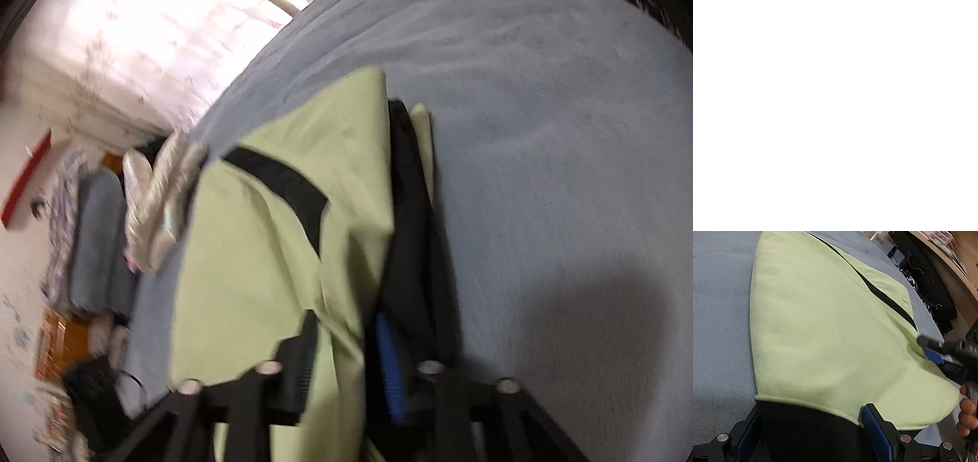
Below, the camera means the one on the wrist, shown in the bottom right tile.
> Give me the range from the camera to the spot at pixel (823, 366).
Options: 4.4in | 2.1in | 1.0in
4.4in
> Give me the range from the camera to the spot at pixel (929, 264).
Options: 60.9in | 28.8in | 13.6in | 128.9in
28.8in
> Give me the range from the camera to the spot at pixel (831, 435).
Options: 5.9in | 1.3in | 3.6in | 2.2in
3.6in
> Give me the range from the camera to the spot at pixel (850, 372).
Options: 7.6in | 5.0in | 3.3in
5.0in
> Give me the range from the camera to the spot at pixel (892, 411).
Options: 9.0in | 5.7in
5.7in
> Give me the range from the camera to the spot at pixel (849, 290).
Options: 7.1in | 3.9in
7.1in
